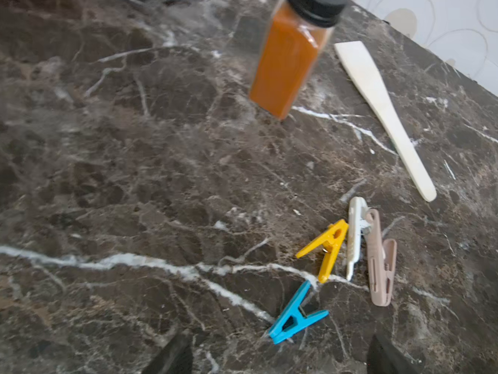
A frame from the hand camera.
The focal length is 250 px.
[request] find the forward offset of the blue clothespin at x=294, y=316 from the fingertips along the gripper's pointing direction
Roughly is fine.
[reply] 3 inches
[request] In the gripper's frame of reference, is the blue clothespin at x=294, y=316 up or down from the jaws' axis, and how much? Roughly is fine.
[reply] 3 inches down
